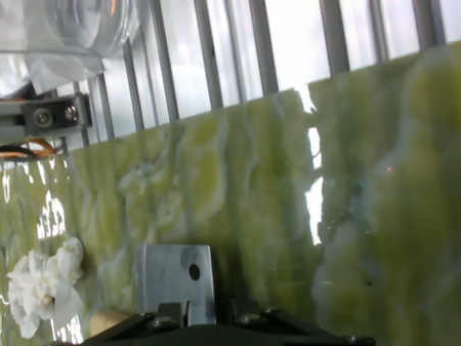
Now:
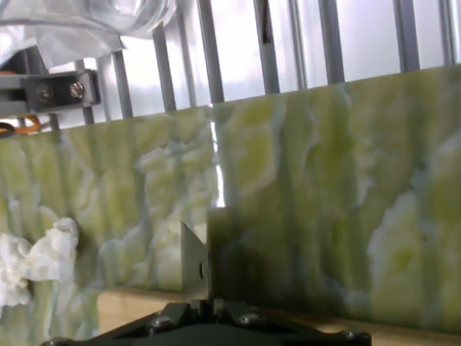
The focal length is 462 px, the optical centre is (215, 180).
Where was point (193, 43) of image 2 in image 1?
[152, 60]
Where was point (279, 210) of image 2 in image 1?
[229, 239]
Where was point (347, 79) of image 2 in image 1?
[281, 89]
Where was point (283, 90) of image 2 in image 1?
[225, 105]
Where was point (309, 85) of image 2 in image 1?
[248, 98]
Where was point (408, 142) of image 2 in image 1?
[342, 160]
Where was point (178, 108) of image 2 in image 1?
[146, 127]
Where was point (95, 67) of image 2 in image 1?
[87, 90]
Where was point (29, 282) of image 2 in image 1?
[51, 298]
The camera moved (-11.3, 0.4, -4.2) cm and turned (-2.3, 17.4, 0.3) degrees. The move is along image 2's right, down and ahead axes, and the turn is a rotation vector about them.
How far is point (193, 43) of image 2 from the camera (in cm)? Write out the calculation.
Match in image 1: (152, 60)
Lens distortion: small
Corrected for the turn = (152, 60) rotated by (2.3, -17.4, -0.3) degrees = (-5, 28)
Disparity in x = -5 - 193 = -198 px
Pixels from centre = -5 - 215 = -220 px
Depth = (focal length * move right - pixels from centre * move ahead) / disparity = (462 * (-11.3) - (-220) * (-4.2)) / (-198) = (-5220.6 - 924) / (-198) = -6144.6 / (-198) = 31.0 cm
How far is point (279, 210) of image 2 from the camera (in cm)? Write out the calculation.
Match in image 1: (229, 239)
Lens distortion: small
Corrected for the turn = (229, 239) rotated by (2.3, -17.4, -0.3) degrees = (86, 222)
Disparity in x = 86 - 279 = -193 px
Pixels from centre = 86 - 215 = -129 px
Depth = (focal length * move right - pixels from centre * move ahead) / disparity = (462 * (-11.3) - (-129) * (-4.2)) / (-193) = (-5220.6 - 541.8) / (-193) = -5762.4 / (-193) = 29.9 cm
